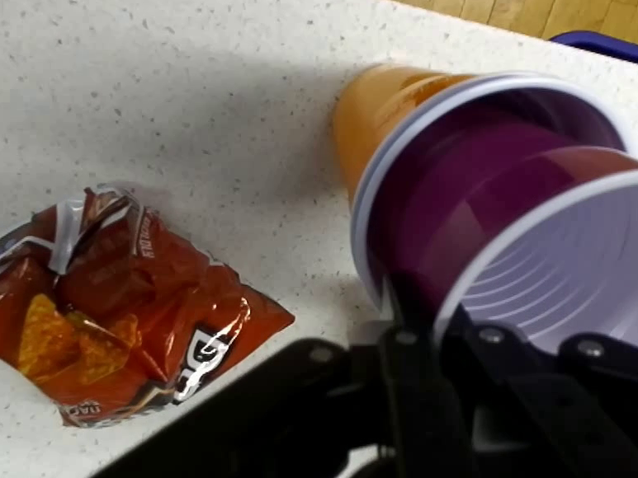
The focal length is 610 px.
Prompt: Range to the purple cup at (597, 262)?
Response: about 19.4 centimetres

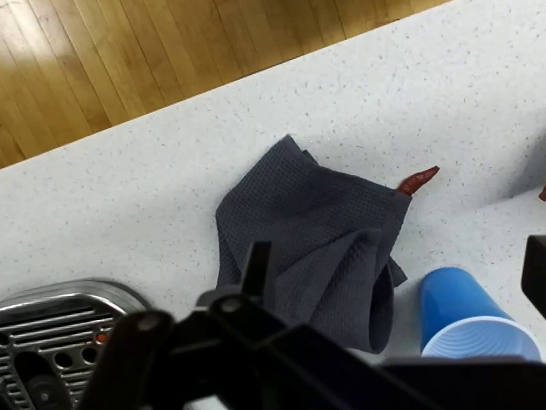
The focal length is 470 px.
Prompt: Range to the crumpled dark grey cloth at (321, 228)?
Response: about 42.4 centimetres

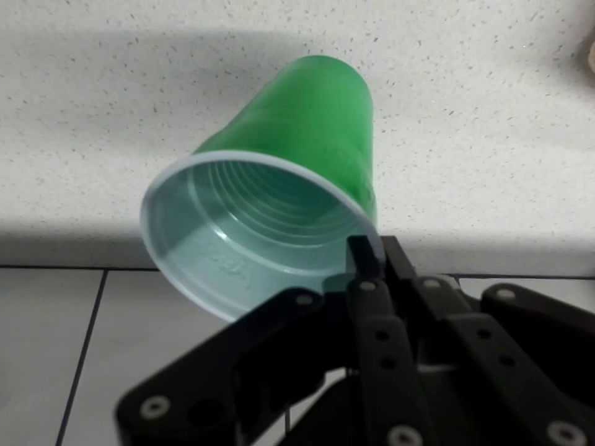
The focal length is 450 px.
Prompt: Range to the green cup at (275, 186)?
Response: about 20.5 centimetres

